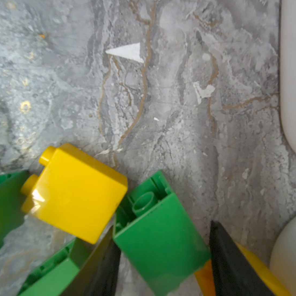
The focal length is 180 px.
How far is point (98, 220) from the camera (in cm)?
8.9
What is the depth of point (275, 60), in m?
0.118
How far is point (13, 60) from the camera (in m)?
0.089
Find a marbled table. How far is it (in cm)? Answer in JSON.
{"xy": [168, 98], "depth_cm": 10.7}
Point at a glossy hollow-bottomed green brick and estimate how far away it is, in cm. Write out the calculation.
Location: (160, 235)
Endpoints: (128, 258), (188, 214)
Span in pixels = √((188 - 128)² + (258 - 214)²) = 74 px
Physical span ≈ 3.1 cm
Depth = focal length · physical span / span in pixels = 180 · 3.1 / 74 = 7.5 cm
